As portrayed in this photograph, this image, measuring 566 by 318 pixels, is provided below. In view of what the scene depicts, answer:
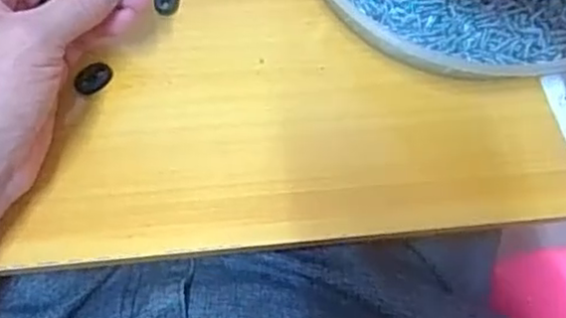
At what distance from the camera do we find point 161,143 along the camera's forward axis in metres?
0.365

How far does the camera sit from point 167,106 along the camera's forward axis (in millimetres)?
374

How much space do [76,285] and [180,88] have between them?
0.413 ft

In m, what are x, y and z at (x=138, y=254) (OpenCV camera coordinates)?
(-0.076, 0.050, 0.342)

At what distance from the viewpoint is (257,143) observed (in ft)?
1.235

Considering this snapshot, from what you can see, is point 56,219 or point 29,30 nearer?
point 29,30

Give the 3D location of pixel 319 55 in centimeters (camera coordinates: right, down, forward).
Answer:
(2.1, -6.3, 40.5)

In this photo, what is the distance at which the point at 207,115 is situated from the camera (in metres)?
0.376

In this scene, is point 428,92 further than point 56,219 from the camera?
Yes

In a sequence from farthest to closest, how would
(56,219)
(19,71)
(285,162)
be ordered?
(285,162) > (56,219) > (19,71)

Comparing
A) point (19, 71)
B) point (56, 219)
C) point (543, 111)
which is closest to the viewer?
point (19, 71)

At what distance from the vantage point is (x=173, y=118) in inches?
14.64

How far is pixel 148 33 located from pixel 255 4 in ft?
0.229

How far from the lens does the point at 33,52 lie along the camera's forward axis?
28.5cm

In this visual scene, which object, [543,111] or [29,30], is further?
[543,111]

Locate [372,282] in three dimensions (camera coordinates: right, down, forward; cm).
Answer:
(4.7, 6.7, 37.6)

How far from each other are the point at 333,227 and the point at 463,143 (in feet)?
0.302

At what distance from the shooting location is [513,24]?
40.1cm

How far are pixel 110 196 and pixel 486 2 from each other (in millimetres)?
245

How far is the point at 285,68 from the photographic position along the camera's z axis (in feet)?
1.305

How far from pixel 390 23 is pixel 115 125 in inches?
6.69

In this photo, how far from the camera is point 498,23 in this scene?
0.401 metres

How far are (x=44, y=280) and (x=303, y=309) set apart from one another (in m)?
0.144
